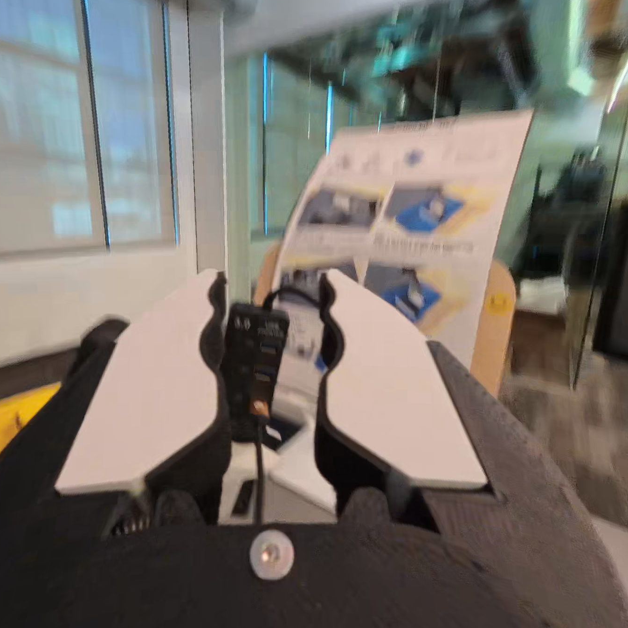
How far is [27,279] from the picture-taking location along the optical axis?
2.46m

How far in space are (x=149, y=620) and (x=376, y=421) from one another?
47mm

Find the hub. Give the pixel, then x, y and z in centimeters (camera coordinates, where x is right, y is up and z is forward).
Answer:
(255, 345), at (-4.4, -2.2, 27.4)

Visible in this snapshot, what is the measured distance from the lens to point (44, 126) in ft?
8.00

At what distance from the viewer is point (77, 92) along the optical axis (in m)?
2.58

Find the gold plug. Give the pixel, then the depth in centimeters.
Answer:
[259, 405], 28.6 centimeters

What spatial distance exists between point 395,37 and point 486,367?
4.23m

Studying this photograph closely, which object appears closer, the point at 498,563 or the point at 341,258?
the point at 498,563

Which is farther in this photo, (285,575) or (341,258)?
(341,258)

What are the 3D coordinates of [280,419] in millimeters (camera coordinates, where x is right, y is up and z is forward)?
(-68, -195, 717)

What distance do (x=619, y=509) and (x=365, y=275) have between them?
1.75 metres

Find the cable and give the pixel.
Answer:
(259,466)

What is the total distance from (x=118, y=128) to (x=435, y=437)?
3625 mm

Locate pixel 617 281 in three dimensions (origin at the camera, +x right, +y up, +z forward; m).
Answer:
(0.598, 0.069, 0.813)

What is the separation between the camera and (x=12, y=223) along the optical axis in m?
2.38

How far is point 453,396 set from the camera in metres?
0.08

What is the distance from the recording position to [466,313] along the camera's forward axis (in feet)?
1.41

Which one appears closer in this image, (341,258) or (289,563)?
(289,563)

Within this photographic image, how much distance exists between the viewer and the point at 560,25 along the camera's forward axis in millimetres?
3695

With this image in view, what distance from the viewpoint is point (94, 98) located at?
8.838ft
